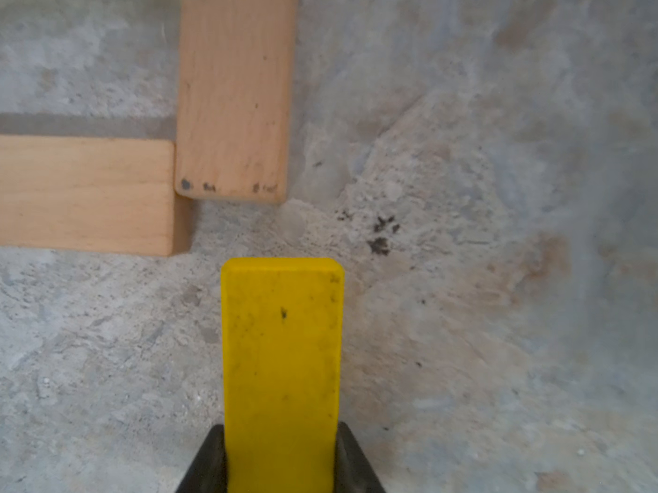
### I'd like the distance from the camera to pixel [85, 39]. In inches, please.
3.5 inches

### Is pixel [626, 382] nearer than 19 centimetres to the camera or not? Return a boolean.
true

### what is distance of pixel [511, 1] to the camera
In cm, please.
9.8 centimetres

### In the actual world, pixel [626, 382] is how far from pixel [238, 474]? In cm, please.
11.3 centimetres

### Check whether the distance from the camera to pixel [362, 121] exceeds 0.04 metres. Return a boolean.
true

